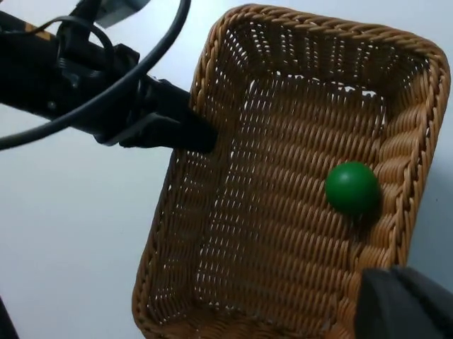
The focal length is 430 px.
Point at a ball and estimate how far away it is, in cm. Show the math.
Pixel: (352, 188)
Edges: (325, 188), (379, 188)
Span in the image = 379 - 325 = 54 px
Actual span ≈ 4.6 cm
Depth = focal length × actual span / span in the image = 430 × 4.6 / 54 = 36.6 cm
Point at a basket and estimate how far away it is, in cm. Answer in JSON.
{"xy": [284, 212], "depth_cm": 42.4}
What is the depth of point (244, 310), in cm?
41.8
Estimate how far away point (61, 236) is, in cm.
52.2
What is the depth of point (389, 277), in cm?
11.0
